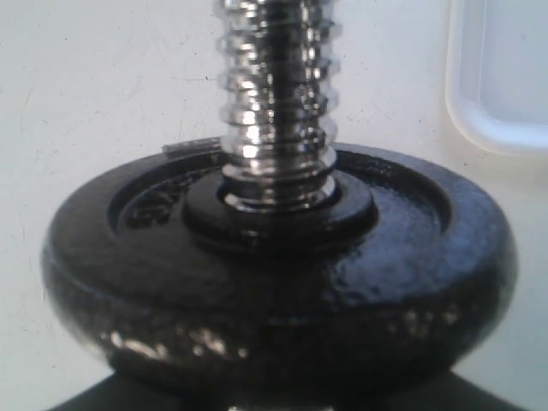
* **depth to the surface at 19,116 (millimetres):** 267
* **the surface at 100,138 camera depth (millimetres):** 255
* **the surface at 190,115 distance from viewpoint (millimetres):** 250
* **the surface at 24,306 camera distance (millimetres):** 240
